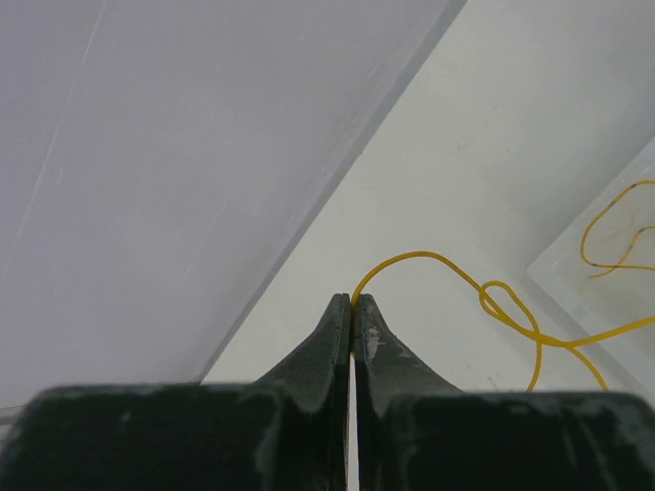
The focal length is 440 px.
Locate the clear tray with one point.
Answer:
(626, 174)

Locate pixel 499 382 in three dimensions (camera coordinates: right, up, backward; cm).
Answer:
(12.8, -10.1, -31.7)

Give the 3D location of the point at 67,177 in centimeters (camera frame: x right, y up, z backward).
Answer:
(-19.3, 5.1, -34.2)

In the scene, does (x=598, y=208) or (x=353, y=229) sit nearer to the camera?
(x=598, y=208)

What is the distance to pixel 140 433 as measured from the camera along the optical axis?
32 millimetres

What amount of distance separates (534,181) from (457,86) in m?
0.11

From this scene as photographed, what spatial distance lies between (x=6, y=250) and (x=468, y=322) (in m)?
0.36

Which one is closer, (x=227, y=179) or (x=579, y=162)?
(x=579, y=162)

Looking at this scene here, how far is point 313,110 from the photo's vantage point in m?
0.41

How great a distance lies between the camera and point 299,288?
477 mm

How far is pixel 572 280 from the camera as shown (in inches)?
9.30

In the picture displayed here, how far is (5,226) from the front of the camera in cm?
34.6

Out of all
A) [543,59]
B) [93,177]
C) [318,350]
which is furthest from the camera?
[93,177]

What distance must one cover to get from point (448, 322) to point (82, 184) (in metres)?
0.31

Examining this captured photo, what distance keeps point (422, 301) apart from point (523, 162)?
138 millimetres

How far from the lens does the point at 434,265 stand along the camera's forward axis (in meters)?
0.37

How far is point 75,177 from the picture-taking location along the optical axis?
0.34m

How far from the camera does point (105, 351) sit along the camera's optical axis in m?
0.49
